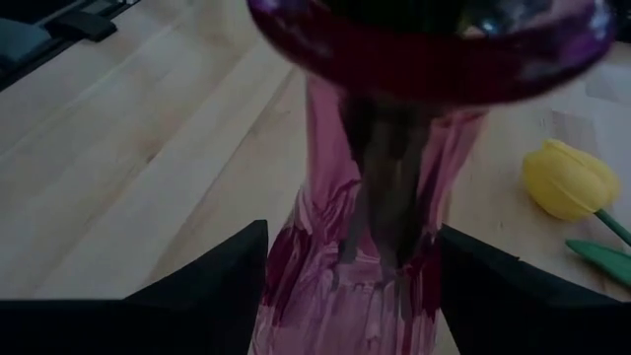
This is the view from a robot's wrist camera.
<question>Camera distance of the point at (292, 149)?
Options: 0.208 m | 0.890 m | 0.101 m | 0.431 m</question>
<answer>0.208 m</answer>
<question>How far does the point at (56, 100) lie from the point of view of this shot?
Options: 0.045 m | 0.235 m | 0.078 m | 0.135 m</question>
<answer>0.235 m</answer>
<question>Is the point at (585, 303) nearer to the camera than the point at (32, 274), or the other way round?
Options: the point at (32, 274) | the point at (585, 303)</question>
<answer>the point at (585, 303)</answer>
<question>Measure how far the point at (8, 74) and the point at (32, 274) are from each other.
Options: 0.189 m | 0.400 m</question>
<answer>0.189 m</answer>
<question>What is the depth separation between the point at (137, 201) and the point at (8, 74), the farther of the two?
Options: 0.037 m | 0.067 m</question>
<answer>0.067 m</answer>
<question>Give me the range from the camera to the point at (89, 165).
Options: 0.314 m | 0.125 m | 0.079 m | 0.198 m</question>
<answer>0.198 m</answer>
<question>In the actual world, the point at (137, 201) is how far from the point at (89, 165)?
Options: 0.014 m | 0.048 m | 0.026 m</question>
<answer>0.048 m</answer>
